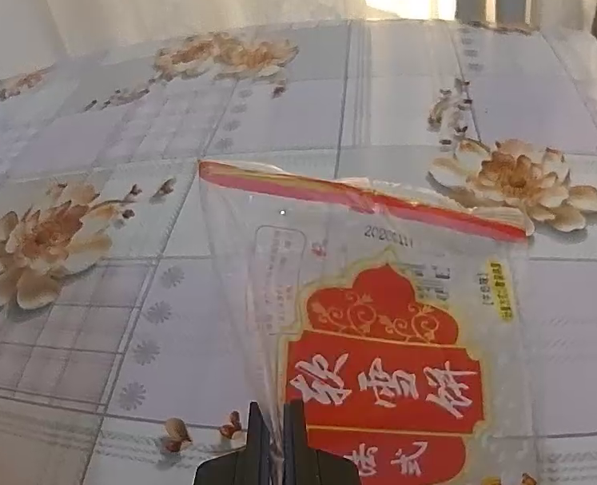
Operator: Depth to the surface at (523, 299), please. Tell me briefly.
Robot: It's 22.6 centimetres away.
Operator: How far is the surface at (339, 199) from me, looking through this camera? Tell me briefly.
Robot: I'd estimate 15.7 centimetres.
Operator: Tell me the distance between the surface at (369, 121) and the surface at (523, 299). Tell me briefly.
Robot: My estimate is 17.7 centimetres.
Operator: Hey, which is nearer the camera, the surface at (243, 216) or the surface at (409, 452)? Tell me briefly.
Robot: Closer: the surface at (409, 452)
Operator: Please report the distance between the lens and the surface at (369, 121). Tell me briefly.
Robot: About 34.6 centimetres from the camera.
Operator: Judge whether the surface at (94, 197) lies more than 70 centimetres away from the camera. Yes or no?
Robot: No
